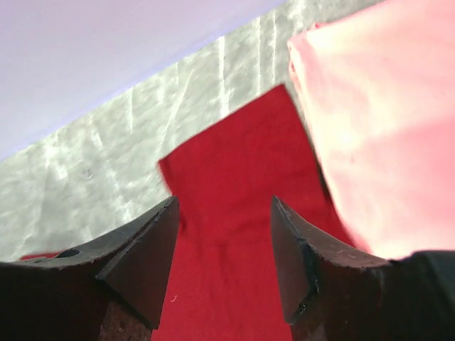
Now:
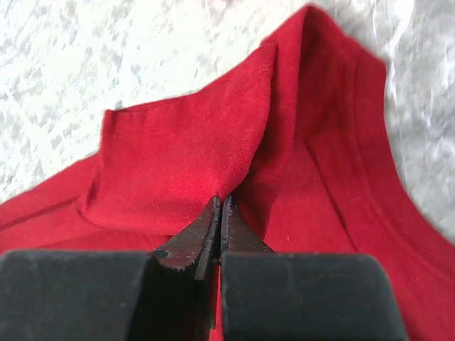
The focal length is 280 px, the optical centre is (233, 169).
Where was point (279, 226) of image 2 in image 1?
out of view
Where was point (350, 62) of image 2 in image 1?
out of view
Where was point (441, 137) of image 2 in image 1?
out of view
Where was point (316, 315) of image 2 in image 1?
on the gripper
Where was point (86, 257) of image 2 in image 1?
on the gripper
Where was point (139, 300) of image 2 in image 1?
on the gripper
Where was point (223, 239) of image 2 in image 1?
on the gripper
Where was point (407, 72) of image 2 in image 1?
out of view
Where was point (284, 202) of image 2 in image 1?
out of view
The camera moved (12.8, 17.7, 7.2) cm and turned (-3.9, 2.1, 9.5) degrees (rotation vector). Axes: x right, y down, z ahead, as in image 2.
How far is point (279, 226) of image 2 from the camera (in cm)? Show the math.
Same point in image 1: out of view, so can't triangulate
Depth ≈ 22.5 cm
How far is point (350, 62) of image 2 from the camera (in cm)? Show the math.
Same point in image 1: out of view, so can't triangulate
Depth ≈ 18.3 cm
